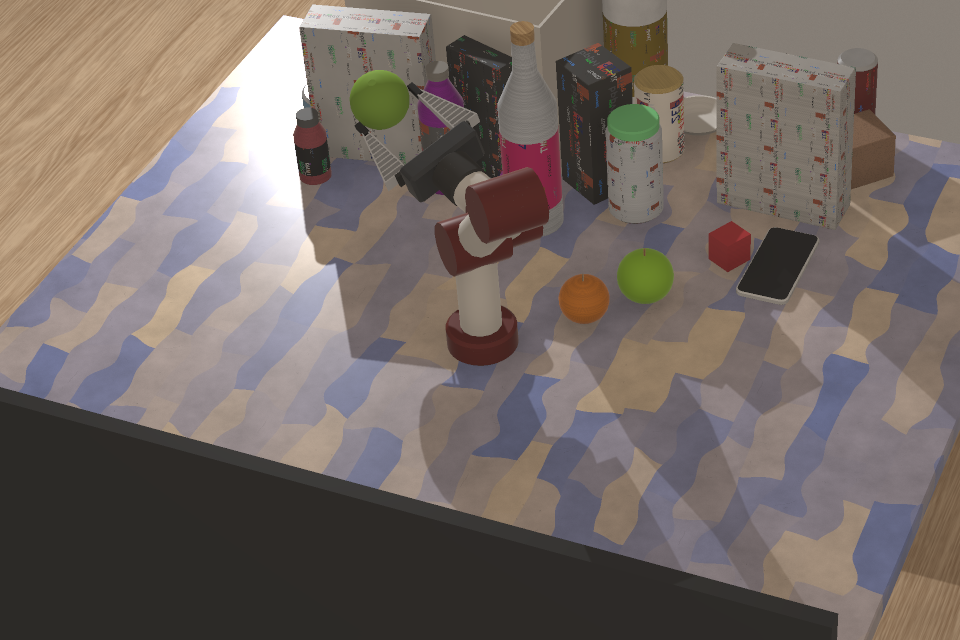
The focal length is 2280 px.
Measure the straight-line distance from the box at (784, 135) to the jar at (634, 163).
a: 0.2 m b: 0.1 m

a

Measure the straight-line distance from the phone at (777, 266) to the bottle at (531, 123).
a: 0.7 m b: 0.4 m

b

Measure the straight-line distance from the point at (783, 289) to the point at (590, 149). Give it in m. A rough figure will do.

0.3 m

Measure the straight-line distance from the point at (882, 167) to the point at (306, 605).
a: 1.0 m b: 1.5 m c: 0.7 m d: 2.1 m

a

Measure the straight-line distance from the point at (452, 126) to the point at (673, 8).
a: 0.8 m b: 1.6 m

a

